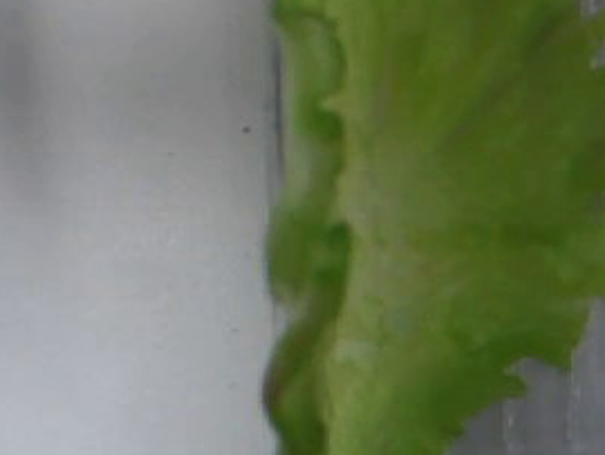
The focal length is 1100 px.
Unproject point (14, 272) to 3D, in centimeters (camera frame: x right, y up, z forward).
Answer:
(-4.7, -0.7, 17.9)

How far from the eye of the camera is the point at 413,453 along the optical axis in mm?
177

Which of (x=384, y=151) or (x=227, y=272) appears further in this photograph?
(x=227, y=272)

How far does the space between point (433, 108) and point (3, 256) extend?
0.241 ft

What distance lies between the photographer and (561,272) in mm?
175

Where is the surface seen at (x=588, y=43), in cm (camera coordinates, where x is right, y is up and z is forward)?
(4.2, 2.7, 16.5)

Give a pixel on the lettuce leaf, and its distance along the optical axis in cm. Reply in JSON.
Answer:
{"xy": [444, 272], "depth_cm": 16.8}

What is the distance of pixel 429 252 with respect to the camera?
0.543 ft

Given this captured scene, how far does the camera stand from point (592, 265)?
0.582 feet

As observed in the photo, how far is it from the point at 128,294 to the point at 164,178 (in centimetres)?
2.1

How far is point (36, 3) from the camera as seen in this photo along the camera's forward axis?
16.5cm

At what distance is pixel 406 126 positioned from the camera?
155mm

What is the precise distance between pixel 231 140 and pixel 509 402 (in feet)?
0.214

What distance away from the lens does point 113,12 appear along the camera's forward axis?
166 millimetres

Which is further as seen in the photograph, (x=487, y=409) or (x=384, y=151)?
(x=487, y=409)

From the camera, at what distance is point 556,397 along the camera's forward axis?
0.625 feet

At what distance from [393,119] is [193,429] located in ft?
0.224
